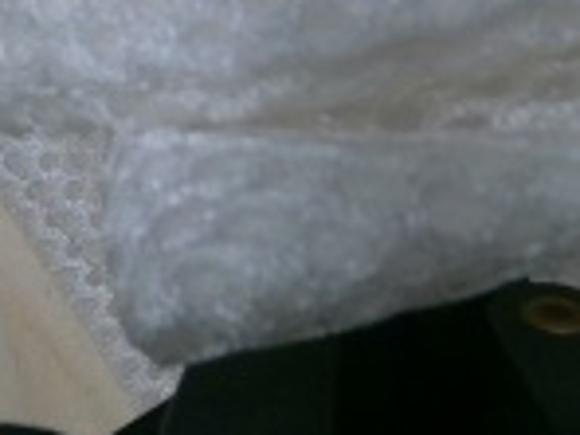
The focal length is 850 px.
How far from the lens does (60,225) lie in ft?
0.361

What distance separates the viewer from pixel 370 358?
0.073 m

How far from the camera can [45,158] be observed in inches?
4.23

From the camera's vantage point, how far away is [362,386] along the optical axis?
0.074m

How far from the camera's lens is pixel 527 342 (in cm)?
6.1

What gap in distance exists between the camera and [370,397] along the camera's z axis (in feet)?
0.243

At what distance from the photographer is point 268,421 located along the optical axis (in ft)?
0.179

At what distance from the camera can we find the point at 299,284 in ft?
0.228

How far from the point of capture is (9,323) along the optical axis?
0.123 metres
